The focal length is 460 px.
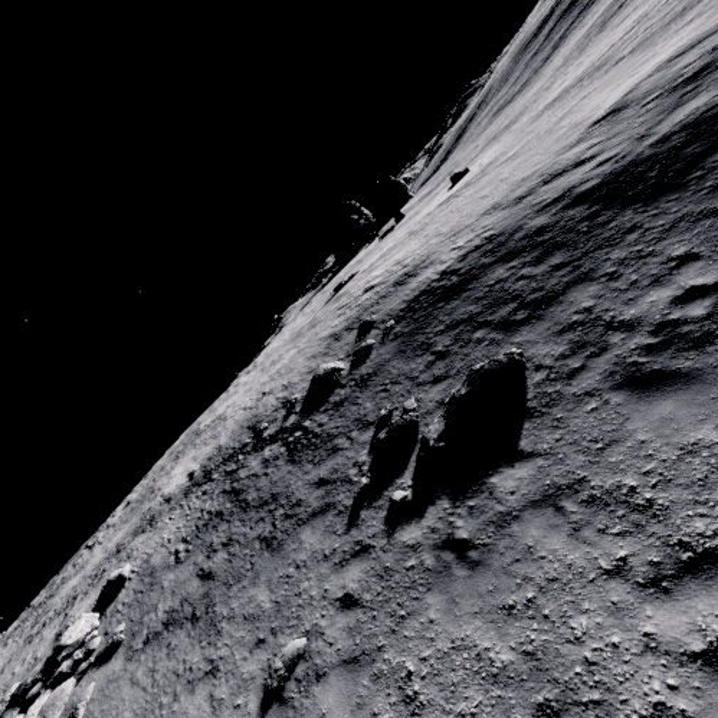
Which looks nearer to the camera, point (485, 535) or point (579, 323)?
point (485, 535)

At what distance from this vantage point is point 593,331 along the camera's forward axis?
880 centimetres

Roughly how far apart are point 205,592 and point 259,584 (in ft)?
8.09

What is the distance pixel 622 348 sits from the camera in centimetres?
793

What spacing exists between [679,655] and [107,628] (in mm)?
15921

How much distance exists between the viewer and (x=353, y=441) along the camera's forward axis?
1276 centimetres

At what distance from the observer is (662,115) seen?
43.1 feet

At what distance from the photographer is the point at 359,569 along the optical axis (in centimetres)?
880

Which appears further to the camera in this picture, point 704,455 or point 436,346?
point 436,346

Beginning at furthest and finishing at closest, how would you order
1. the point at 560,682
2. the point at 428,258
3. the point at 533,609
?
1. the point at 428,258
2. the point at 533,609
3. the point at 560,682

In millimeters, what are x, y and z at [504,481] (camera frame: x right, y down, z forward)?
(2560, 2147, 7786)

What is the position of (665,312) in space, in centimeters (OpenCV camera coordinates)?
(536, -80, 777)

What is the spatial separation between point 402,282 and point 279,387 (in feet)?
24.4

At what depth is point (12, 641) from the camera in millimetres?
24822

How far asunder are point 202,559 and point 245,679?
18.7 feet

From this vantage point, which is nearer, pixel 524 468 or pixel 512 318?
pixel 524 468

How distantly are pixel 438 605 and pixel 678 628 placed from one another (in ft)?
11.1

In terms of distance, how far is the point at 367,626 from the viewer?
759 centimetres

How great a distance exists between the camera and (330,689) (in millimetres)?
7148

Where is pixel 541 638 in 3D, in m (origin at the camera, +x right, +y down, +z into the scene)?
(2.31, 3.52, 5.44)

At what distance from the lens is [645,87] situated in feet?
52.0

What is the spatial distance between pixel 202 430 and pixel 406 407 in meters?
21.7

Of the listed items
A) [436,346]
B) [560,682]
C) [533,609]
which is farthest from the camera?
[436,346]
